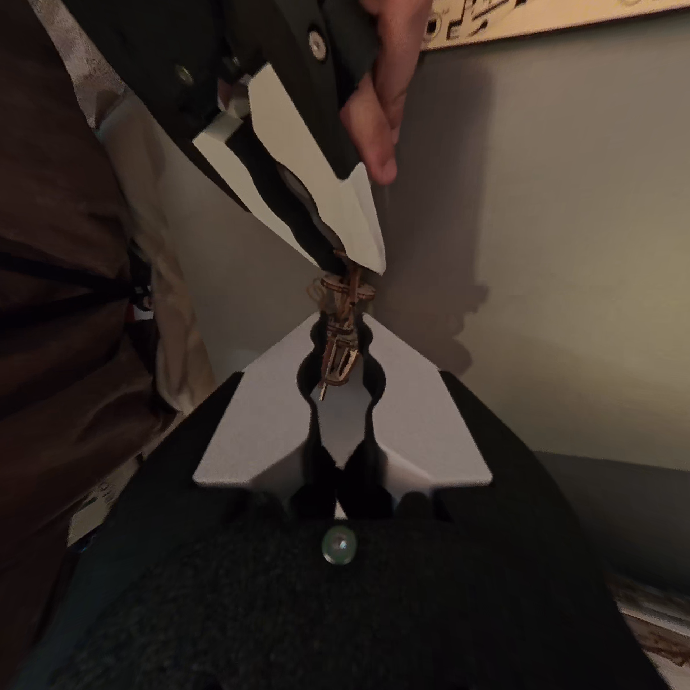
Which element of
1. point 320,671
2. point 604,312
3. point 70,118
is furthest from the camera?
point 70,118

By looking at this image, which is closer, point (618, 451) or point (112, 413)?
point (618, 451)

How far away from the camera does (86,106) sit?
55.3 cm

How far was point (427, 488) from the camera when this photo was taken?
0.063 metres

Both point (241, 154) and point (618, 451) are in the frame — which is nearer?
point (241, 154)

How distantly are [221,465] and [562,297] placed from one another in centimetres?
16.2

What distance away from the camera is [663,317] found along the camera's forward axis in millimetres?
124

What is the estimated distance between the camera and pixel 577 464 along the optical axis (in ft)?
0.532

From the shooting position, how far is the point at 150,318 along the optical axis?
1.532 feet

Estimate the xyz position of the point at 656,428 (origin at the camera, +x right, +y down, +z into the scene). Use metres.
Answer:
(0.148, 0.040, 0.138)

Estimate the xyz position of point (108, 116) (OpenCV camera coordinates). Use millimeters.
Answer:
(-288, -277, 352)

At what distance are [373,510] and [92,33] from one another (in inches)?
12.48

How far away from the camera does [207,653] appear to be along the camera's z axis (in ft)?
0.127

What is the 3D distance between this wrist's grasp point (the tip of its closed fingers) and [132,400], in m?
0.367

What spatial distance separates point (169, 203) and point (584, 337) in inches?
13.90

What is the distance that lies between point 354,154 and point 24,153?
33.8cm

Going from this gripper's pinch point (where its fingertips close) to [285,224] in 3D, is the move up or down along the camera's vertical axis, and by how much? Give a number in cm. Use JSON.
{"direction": "up", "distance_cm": 4.9}

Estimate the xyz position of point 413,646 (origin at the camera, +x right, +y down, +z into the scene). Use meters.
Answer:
(0.009, 0.041, 0.039)

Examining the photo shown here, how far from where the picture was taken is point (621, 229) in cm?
12.2

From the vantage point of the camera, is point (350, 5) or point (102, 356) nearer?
point (350, 5)

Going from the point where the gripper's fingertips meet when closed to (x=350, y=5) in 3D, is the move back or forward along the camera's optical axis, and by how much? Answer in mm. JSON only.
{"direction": "back", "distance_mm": 59}

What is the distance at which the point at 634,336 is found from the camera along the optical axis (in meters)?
0.132

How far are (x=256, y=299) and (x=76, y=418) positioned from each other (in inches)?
9.35

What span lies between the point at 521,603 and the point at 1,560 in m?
0.408

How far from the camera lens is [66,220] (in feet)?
0.952

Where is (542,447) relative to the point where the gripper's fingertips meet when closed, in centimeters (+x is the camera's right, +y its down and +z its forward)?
(11.7, 7.5, 1.8)

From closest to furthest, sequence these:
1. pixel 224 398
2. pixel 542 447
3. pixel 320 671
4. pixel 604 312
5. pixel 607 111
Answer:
pixel 320 671, pixel 224 398, pixel 607 111, pixel 604 312, pixel 542 447
